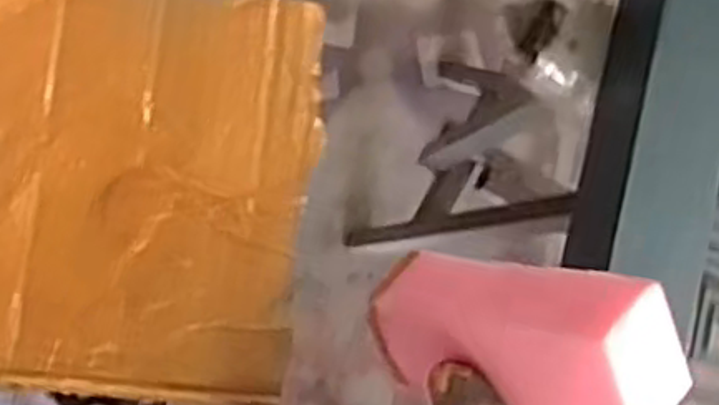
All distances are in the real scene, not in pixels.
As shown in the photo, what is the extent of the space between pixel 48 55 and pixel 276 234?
11.3 centimetres

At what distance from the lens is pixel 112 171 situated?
385 mm

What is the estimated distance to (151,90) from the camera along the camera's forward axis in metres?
0.391

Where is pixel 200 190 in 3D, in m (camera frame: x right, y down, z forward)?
(-0.062, -0.005, 0.393)

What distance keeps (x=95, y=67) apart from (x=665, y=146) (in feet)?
1.628

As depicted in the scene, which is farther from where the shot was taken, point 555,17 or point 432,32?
point 432,32

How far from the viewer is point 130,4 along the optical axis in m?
0.390

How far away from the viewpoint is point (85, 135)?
1.255 feet

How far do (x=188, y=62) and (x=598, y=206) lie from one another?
45.3 centimetres

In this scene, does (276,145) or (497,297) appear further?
(276,145)

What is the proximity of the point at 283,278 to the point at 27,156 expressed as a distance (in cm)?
11.1

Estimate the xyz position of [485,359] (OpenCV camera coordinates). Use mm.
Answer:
(39, 50, 333)

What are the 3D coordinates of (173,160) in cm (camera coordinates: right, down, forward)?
(-7.2, -1.6, 39.1)

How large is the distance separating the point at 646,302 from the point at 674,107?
49.7 centimetres

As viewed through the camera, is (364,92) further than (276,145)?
Yes

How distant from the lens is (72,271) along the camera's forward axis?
37.9 centimetres

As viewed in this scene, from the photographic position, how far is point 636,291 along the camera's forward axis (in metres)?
0.301

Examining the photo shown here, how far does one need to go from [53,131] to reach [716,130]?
0.556 metres

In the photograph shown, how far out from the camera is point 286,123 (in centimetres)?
40.3

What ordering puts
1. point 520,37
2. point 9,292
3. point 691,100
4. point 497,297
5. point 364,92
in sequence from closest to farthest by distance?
point 497,297, point 9,292, point 691,100, point 520,37, point 364,92

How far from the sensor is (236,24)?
0.400 meters

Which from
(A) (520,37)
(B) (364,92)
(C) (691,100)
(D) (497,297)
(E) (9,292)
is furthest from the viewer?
(B) (364,92)

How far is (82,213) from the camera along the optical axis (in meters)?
0.381
